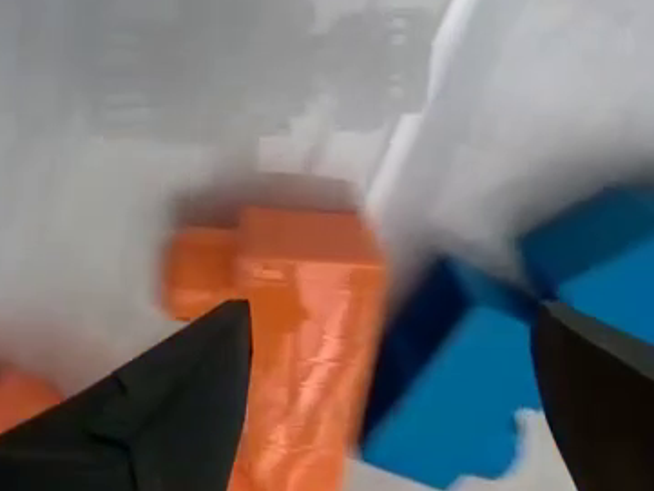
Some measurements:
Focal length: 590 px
Query: Locate a blue block and estimate the distance from the camera (meters).
Result: (468, 386), 0.18 meters
Query: How far away does the orange block at pixel (298, 346) sit from the point where this was shot? A rough figure will do.
Result: 0.16 meters
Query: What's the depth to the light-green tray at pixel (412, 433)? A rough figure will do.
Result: I don't see the light-green tray anywhere in the frame.
